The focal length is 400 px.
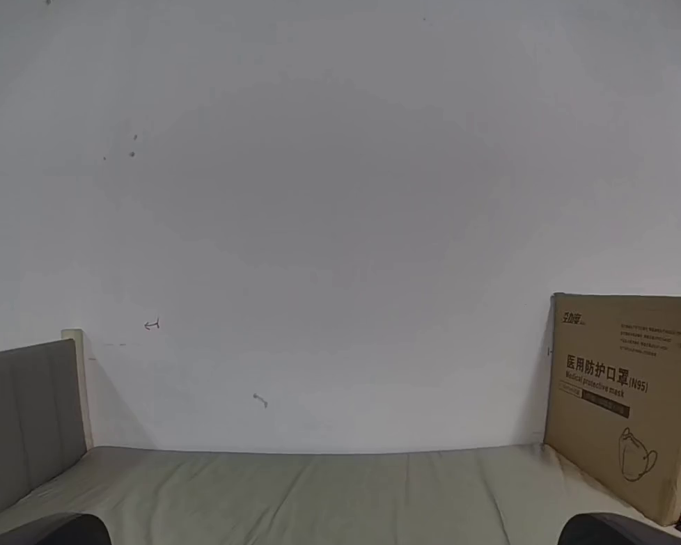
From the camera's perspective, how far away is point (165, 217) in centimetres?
112.5

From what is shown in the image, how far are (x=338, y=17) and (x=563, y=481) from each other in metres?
1.575

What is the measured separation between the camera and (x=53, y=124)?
44.44 inches

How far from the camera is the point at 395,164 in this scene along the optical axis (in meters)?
1.173

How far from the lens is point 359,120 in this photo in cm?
117.7

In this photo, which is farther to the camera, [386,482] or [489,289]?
[489,289]

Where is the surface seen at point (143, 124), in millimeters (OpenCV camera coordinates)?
(-628, -500, 1143)

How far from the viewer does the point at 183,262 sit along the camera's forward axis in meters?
1.118

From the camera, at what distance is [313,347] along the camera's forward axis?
1.120m

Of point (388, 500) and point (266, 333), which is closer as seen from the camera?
point (388, 500)

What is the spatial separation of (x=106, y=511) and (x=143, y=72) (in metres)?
1.325

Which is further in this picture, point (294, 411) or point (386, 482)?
point (294, 411)

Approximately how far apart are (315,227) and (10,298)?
3.615ft

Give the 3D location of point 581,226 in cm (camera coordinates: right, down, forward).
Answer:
(81.0, -18.1, 118.8)

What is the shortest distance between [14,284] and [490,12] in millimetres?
1965

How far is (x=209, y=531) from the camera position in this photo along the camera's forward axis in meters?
0.628

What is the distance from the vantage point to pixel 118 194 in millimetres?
1122

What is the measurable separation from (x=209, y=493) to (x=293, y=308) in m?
0.555

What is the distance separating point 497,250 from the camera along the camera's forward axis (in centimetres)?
117.2

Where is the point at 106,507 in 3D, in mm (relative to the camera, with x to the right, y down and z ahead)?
(-523, 502, 665)

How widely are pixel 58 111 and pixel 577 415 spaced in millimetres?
1983
